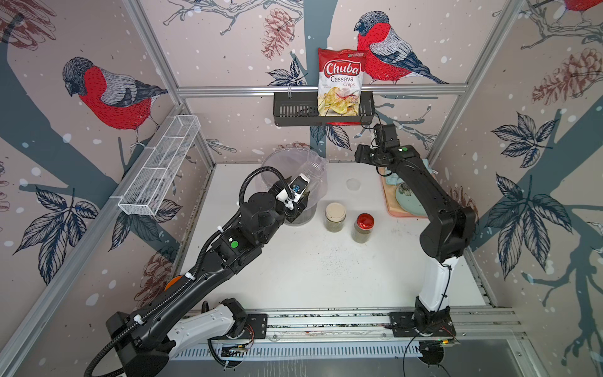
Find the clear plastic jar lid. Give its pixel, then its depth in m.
(352, 184), 1.154 m
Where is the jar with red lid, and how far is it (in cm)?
(364, 222), 85.5 cm
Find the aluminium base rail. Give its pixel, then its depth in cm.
(283, 324), 76.2 cm
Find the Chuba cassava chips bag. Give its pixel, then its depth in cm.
(340, 71), 85.8 cm
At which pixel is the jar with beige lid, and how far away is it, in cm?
(335, 212), 91.0 cm
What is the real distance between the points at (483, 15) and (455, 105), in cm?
33.3
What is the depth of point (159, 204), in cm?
69.1
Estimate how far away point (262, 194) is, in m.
0.495
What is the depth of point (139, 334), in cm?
38.3
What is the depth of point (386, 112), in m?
1.073
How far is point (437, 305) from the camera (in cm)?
62.7
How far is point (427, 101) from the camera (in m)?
1.033
